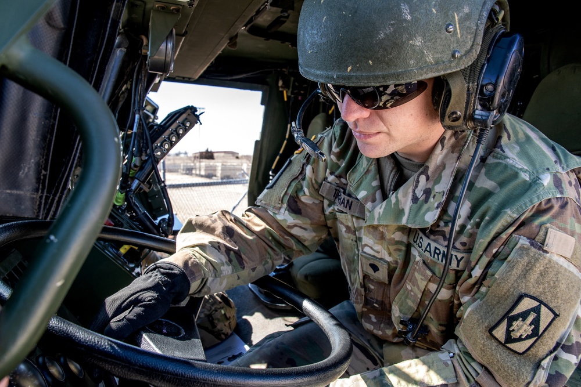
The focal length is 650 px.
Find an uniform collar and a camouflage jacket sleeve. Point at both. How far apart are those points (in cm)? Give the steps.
Uniform collar: at (415, 190), depth ≈ 104.4 cm
Camouflage jacket sleeve: at (253, 235), depth ≈ 114.6 cm
Offset in the image plane ≈ 28.0 cm
Depth offset = 114.6 - 104.4 = 10.2 cm
Distance = √(offset in the image plane² + depth offset²) = √(28.0² + 10.2²) = 29.8 cm
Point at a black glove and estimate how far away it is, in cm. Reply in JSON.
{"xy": [142, 300], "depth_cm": 92.7}
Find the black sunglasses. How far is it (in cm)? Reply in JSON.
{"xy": [376, 93], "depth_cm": 93.3}
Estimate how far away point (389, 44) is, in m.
0.905
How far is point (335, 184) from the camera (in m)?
1.187
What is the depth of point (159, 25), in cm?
118.7
